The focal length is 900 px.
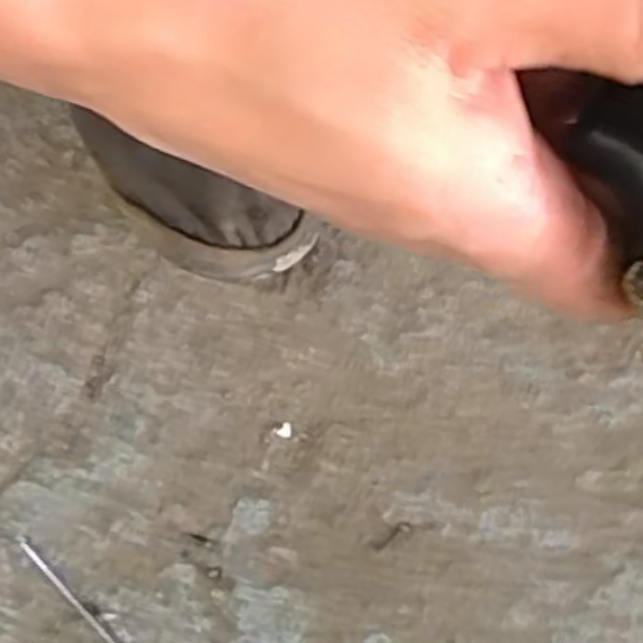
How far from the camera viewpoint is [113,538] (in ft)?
1.343

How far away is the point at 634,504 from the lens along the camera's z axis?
1.356 feet

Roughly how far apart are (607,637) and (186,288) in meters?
0.244

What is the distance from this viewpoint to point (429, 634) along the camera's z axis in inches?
15.84

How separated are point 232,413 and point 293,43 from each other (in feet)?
0.974

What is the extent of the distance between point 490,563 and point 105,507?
0.569 feet

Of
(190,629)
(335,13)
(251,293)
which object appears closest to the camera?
(335,13)

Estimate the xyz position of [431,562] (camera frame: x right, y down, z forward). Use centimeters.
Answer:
(4.8, 10.6, 40.9)

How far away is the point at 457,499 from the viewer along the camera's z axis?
416mm

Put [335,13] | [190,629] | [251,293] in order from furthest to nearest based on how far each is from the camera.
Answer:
[251,293] → [190,629] → [335,13]

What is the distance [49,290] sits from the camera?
44.1cm

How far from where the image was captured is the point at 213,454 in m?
0.420

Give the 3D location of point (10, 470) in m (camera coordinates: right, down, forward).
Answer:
(-0.143, 0.068, 0.417)

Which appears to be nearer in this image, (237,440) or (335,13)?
(335,13)

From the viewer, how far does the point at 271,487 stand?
0.417m

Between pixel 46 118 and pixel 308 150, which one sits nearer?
pixel 308 150

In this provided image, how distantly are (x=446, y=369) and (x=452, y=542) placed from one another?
7.7 centimetres

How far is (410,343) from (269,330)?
0.068 meters

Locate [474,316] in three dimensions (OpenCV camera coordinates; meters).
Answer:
(0.073, -0.003, 0.437)

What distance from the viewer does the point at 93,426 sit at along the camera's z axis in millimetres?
422

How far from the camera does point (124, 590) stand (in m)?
0.403

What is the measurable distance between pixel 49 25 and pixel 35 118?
1.077 ft

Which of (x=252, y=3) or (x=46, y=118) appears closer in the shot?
(x=252, y=3)
